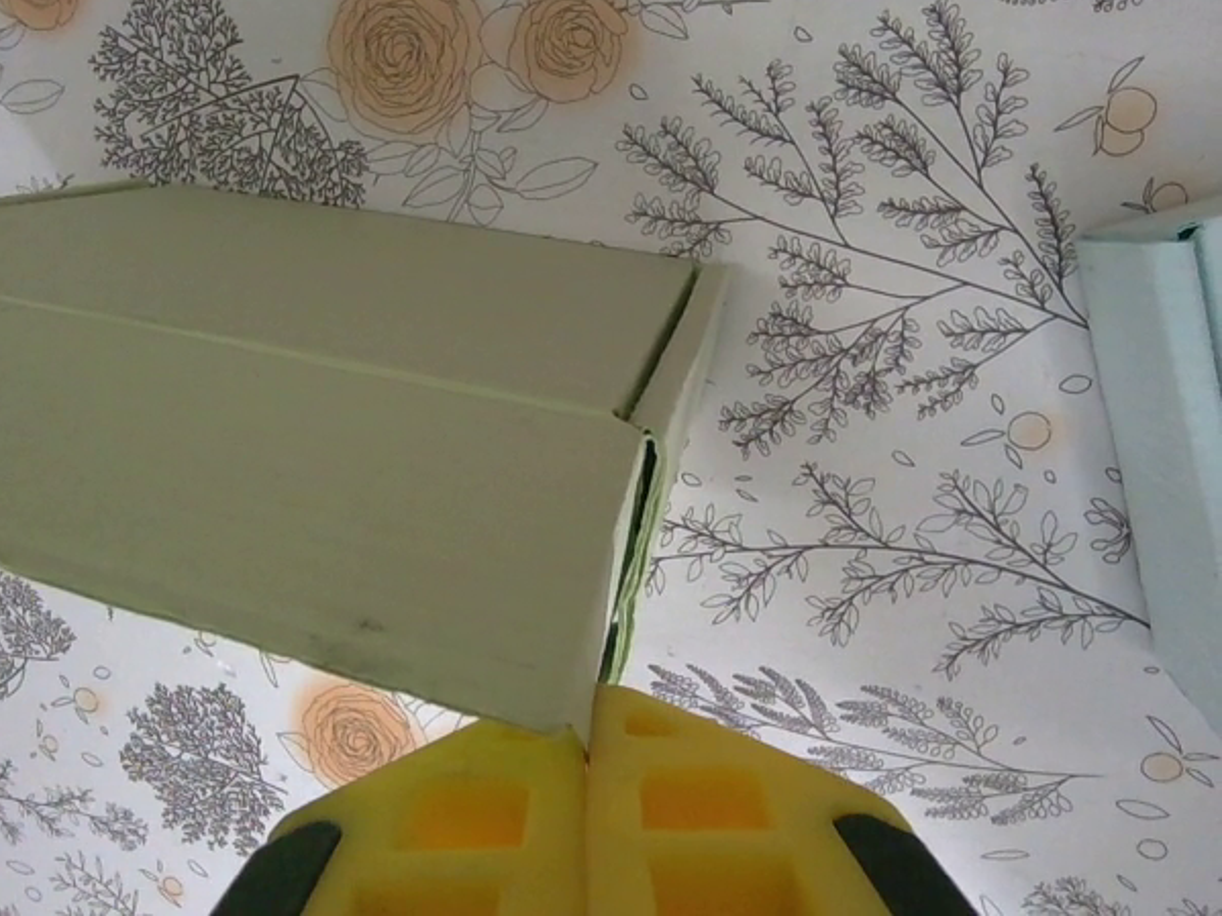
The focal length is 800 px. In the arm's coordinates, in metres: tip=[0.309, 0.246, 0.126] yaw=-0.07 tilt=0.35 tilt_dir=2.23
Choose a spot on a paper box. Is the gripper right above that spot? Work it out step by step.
Paper box: at (1151, 268)
Going straight down, the gripper lands at: (685, 489)
Error right in the picture ≈ 0.083 m
Error up in the picture ≈ 0.053 m
Picture right, in the arm's axes = (cos(yaw), sin(yaw)) = (cos(-0.07), sin(-0.07)) = (0.998, -0.070)
Picture up, in the arm's axes = (-sin(yaw), cos(yaw)) = (0.070, 0.998)
Move = error right × picture right + error up × picture up = 0.083 × (0.998, -0.070) + 0.053 × (0.070, 0.998) = (0.087, 0.047) m
Target = tip + move = (0.309, 0.246) + (0.087, 0.047) = (0.396, 0.293) m
Length of the move = √(0.087² + 0.047²) = 0.099 m
Lined up (within 0.02 m)? 0.099 ≥ 0.02, so no
